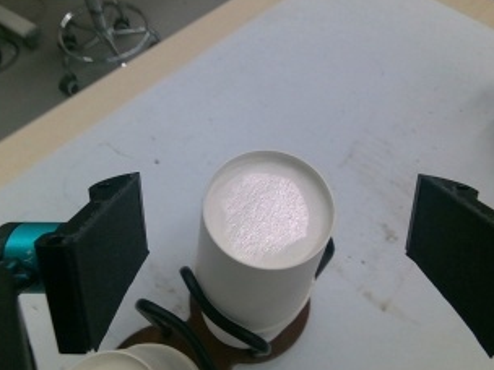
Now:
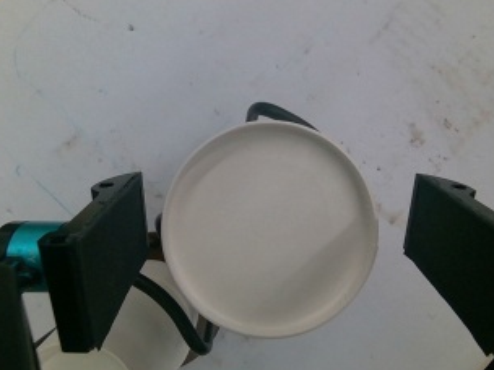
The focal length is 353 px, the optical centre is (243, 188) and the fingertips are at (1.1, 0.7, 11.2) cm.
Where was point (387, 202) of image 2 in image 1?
[376, 290]
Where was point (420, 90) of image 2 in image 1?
[385, 199]
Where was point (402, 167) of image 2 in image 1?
[383, 260]
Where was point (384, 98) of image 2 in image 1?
[357, 206]
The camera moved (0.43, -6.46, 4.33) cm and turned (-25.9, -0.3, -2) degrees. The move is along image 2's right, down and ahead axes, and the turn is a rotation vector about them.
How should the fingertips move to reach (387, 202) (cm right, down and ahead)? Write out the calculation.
Match in image 1: (376, 290)
Lens distortion: small
Without the rotation = (376, 290) rotated by (25.9, 0.3, 2) degrees = (374, 132)
Shift in y = 132 - 202 = -70 px
Pixels from centre = 132 - 188 = -56 px
Depth = (focal length * move down - pixels from centre * move ahead) / shift = (353 * (-6.46) - (-56) * 4.33) / (-70) = (-2280.38 - (-242.48)) / (-70) = -2037.9 / (-70) = 29.1 cm
Right of the camera = (x - centre x) * depth / focal length = (387 - 243) * 29.1 / 353 = 11.9 cm
Down from the camera = (y - centre y) * depth / focal length = (202 - 188) * 29.1 / 353 = 1.2 cm
From the fingertips = (right, down, depth) - fingertips = (11.9, 1.2, 29.1) - (1.1, 0.7, 11.2) = (10.8, 0.5, 17.9) cm
Between the fingers? no
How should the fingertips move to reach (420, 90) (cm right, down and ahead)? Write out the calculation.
Match in image 1: (385, 199)
Lens distortion: small
Without the rotation = (385, 199) rotated by (25.9, 0.3, 2) degrees = (403, 36)
Shift in y = 36 - 90 = -54 px
Pixels from centre = 36 - 188 = -152 px
Depth = (focal length * move down - pixels from centre * move ahead) / shift = (353 * (-6.46) - (-152) * 4.33) / (-54) = (-2280.38 - (-658.16)) / (-54) = -1622.22 / (-54) = 30.0 cm
Right of the camera ~ 15.1 cm
Down from the camera ~ -8.5 cm
From the fingertips = (right, down, depth) - fingertips = (15.1, -8.5, 30.0) - (1.1, 0.7, 11.2) = (14.0, -9.2, 18.8) cm
Between the fingers? no
